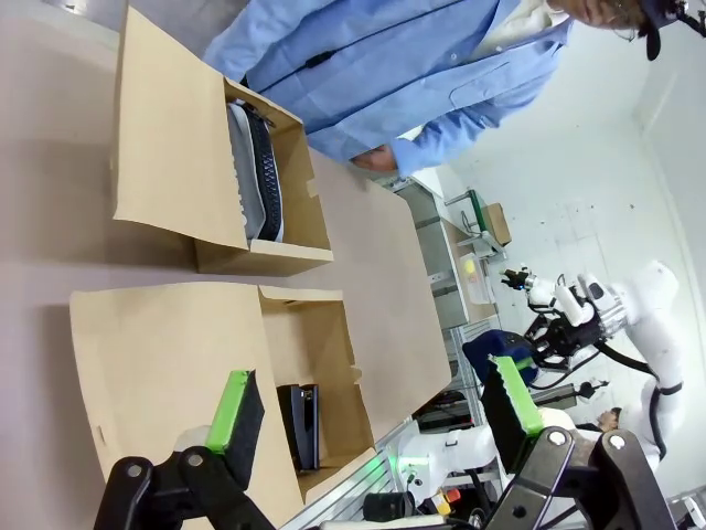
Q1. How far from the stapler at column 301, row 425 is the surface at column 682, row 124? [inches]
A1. 132.0 in

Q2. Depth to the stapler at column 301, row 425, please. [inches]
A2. 20.0 in

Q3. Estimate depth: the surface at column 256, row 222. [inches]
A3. 17.8 in

